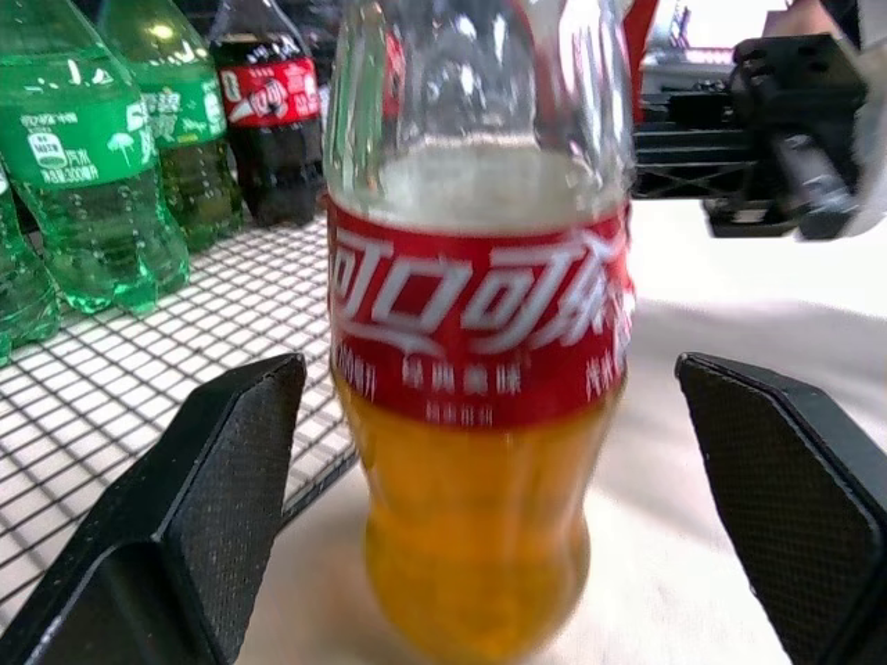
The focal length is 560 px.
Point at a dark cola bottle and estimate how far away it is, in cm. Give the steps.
Location: (259, 51)
Edge pixels: (228, 119), (319, 101)
Apparent size = √((319 − 228)² + (119 − 101)²) = 93 px
True size ≈ 5.7 cm
Distance = focal length × true size / apparent size = 560 × 5.7 / 93 = 34.3 cm
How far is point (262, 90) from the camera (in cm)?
31.8
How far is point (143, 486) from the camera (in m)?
0.061
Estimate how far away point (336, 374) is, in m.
0.100
